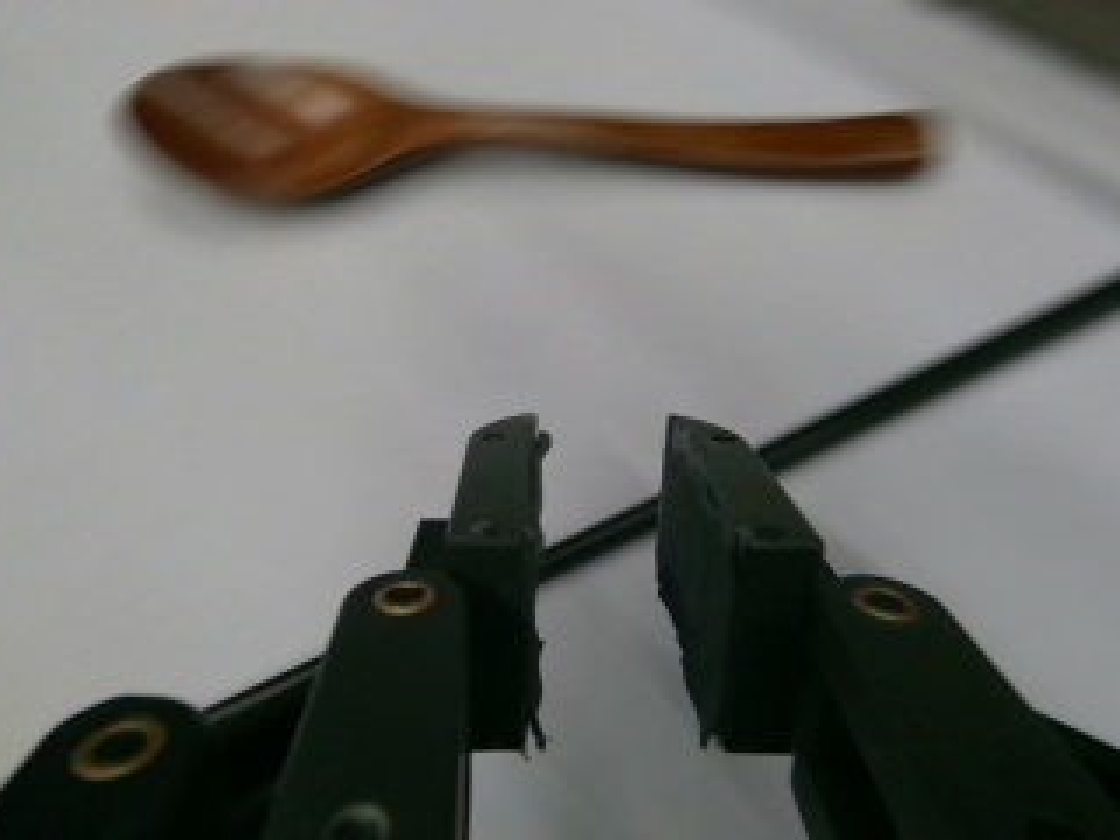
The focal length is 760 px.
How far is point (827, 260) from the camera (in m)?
0.156
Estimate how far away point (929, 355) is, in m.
0.145
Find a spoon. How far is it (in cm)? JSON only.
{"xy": [285, 131], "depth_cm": 17.2}
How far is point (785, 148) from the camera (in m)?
0.164
